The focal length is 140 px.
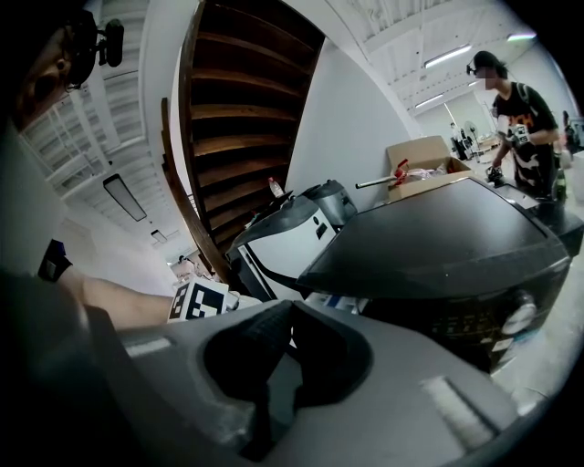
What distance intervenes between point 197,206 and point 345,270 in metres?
1.45

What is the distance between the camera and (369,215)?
59.1 cm

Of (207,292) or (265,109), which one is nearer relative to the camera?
(207,292)

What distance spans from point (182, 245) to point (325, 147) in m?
4.88

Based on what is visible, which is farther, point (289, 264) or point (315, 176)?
point (315, 176)

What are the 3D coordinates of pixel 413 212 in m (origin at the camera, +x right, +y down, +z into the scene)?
(0.404, -0.065, 0.365)

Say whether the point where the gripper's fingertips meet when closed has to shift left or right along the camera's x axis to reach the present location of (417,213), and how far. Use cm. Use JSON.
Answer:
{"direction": "right", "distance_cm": 40.8}

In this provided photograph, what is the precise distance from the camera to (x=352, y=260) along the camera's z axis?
35.5 centimetres

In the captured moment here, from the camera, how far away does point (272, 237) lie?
25.56 inches

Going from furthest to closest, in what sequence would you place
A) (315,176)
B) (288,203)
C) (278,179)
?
(278,179) → (315,176) → (288,203)

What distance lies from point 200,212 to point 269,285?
110.0 centimetres

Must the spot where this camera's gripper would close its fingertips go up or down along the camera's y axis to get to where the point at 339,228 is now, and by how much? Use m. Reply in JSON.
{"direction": "up", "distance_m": 0.089}

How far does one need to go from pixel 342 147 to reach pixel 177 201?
6.552 ft

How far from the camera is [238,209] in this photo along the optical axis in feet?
5.66

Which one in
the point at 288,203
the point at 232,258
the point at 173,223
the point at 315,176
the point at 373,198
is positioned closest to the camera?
the point at 288,203

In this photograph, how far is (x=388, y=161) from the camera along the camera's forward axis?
116.7 cm

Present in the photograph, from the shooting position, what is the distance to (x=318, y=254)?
27.11 inches

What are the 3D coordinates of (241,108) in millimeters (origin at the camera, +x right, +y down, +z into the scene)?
(-436, -1071, 910)

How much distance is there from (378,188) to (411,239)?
1377 millimetres

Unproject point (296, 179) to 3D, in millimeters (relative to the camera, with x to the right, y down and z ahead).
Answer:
(62, -768, 1902)

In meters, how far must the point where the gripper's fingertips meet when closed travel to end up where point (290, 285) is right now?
0.63

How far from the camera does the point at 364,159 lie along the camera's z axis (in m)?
1.29

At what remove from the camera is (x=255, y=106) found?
39.58 inches

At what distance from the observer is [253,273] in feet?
2.62

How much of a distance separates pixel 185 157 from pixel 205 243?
0.93m

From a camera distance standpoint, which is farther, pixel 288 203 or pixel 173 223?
pixel 173 223

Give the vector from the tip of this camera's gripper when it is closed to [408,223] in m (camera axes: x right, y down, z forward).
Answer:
(0.356, -0.081, 0.232)
